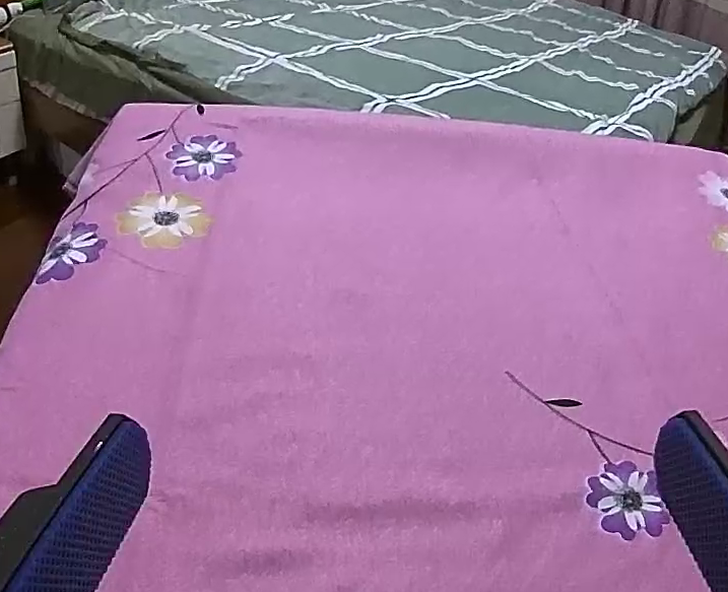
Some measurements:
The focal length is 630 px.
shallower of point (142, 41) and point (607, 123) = point (607, 123)
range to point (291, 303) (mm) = 385
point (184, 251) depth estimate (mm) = 416
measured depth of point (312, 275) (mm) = 407
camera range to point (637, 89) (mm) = 1337
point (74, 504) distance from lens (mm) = 84
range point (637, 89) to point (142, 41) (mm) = 1224
